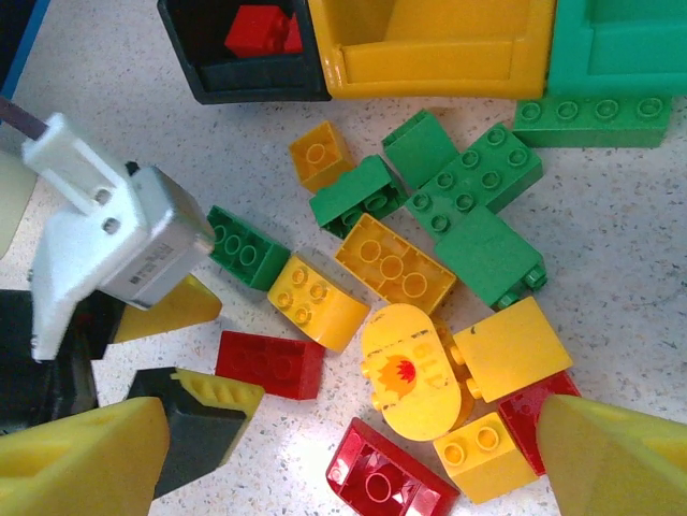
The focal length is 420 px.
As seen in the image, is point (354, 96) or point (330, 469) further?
point (354, 96)

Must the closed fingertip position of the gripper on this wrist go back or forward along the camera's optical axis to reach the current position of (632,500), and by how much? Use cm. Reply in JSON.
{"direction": "back", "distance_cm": 2.8}

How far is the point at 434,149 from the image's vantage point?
0.735 ft

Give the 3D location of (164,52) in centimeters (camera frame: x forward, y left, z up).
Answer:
(40.0, 17.3, 20.2)

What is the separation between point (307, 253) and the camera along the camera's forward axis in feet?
0.90

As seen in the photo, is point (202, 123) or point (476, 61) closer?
point (476, 61)

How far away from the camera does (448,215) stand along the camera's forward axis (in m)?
0.21

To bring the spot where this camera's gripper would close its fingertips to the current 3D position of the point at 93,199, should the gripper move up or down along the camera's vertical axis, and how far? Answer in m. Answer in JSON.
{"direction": "up", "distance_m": 0.058}

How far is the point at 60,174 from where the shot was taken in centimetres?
14.6

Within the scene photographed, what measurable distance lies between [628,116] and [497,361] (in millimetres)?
124

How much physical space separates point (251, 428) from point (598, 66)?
0.871ft

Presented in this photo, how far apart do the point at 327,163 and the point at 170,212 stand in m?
0.13

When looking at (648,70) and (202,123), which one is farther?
(202,123)

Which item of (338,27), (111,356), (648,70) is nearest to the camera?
(648,70)

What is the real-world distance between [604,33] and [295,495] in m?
0.27

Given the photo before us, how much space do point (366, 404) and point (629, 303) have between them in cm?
13.8

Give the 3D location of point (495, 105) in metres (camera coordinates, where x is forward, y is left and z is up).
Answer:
(0.236, -0.085, 0.088)

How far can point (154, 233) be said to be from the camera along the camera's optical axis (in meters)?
0.14

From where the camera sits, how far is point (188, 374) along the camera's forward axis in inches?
7.11

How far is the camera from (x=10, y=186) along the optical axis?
0.44 m

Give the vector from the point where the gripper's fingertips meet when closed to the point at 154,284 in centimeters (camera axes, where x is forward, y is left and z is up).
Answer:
(6.7, 7.4, 2.6)

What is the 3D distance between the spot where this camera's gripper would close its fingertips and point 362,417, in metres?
0.15

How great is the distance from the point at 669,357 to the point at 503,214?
9.6cm

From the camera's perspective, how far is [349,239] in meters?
0.23

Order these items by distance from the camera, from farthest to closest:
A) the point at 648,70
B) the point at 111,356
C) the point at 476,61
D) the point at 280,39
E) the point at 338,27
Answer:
the point at 111,356 → the point at 280,39 → the point at 338,27 → the point at 476,61 → the point at 648,70

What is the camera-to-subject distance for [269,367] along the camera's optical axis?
24.2cm

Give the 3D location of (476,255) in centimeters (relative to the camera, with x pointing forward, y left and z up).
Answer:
(19.1, -6.0, 0.3)
